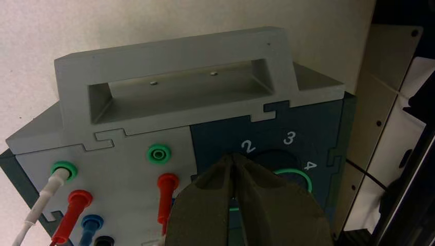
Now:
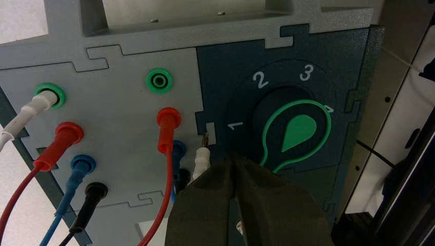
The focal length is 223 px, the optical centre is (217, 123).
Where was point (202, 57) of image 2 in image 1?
[196, 132]
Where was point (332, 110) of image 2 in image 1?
[315, 165]
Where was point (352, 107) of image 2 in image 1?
[333, 162]
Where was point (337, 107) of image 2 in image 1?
[320, 162]
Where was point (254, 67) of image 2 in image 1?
[242, 137]
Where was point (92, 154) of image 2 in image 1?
[100, 213]
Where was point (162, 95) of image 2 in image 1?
[161, 165]
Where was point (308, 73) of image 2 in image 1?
[290, 138]
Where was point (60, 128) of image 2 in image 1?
[72, 196]
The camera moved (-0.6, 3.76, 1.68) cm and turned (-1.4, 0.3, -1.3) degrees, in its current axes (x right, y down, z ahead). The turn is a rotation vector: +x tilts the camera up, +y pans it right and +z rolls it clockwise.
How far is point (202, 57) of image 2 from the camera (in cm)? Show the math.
In image 1: (196, 132)
Lens distortion: small
Without the rotation = (196, 132) rotated by (1.4, -0.3, 1.3) degrees = (195, 126)
Parallax in y = 126 - 57 = 69 px
Pixels from centre = 126 - 123 = 3 px
Depth = (focal length × move down - pixels from centre × move ahead) / parallax = (223 × 3.76 - 3 × 1.68) / 69 = (838.48 - 5.04) / 69 = 833.44 / 69 = 12.1 cm
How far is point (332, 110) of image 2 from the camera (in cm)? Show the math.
In image 1: (315, 165)
Lens distortion: small
Without the rotation = (315, 165) rotated by (1.4, -0.3, 1.3) degrees = (312, 161)
Parallax in y = 161 - 110 = 51 px
Pixels from centre = 161 - 123 = 38 px
Depth = (focal length × move down - pixels from centre × move ahead) / parallax = (223 × 3.76 - 38 × 1.68) / 51 = (838.48 - 63.84) / 51 = 774.64 / 51 = 15.2 cm
